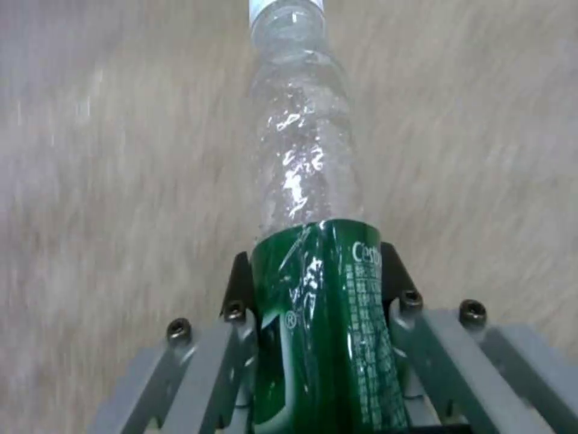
What's the range from the camera to the spot at pixel (163, 379)? [inches]
Somewhere near 3.0 inches.
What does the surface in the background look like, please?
A blurry beige, carpet-like surface
What's the range from the camera to the bottle at (307, 199)? [inches]
About 3.9 inches.
Tell me how far into the scene the spot at pixel (95, 99) sits, measured from the camera. [inches]
I'd estimate 7.6 inches.
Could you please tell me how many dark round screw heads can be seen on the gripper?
There are four dark round screw heads visible.
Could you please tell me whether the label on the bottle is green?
Yes, the label on the bottle is green.
